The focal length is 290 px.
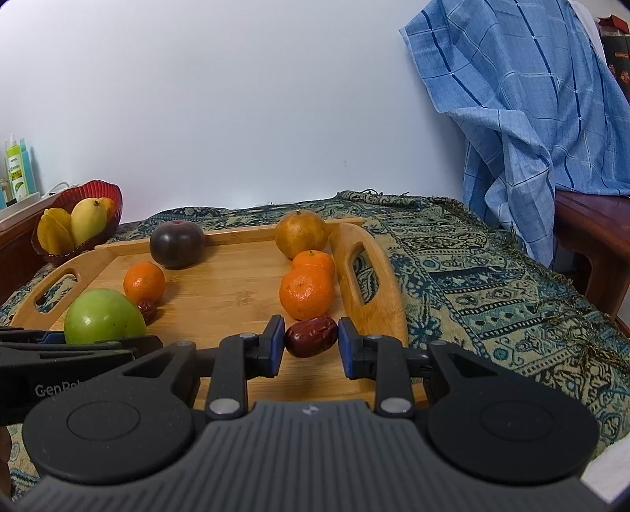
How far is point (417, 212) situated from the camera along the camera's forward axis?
1.523ft

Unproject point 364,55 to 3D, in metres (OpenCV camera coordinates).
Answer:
(0.112, -0.425, 0.528)

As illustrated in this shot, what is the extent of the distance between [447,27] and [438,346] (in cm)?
70.2

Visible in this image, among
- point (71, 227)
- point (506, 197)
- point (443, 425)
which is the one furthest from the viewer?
point (506, 197)

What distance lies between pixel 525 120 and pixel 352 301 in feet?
1.493

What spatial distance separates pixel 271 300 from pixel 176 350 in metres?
0.160

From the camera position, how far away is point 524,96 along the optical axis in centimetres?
39.1

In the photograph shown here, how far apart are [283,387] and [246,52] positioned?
631 mm

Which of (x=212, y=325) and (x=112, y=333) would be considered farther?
(x=212, y=325)

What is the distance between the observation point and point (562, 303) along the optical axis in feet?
0.676

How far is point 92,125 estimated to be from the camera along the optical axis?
54.1 cm

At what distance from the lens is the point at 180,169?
2.006 feet

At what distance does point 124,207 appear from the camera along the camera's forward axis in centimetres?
63.7

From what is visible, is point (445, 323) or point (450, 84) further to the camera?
point (450, 84)

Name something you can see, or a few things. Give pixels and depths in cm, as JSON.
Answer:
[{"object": "red date", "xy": [312, 336], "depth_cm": 13.3}, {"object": "patterned cloth", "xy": [473, 276], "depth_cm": 26.5}]

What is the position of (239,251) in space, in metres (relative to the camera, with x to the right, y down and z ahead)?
(-0.083, 0.000, 0.329)

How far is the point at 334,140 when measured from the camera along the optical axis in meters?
0.607

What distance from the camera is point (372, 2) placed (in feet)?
1.536
